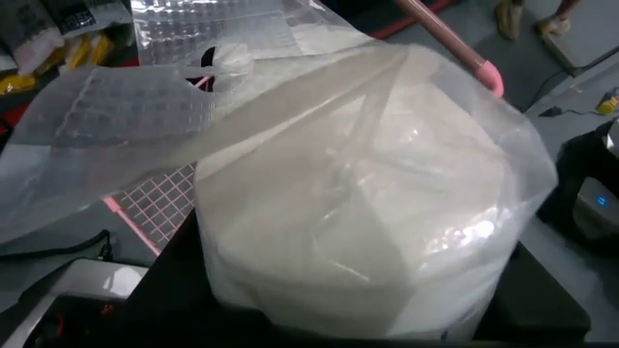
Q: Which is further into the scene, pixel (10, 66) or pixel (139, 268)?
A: pixel (139, 268)
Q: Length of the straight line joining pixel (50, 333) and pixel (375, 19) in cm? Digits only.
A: 162.8
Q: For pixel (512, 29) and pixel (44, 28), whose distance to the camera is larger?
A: pixel (512, 29)
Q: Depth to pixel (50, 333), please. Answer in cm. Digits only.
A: 80.0
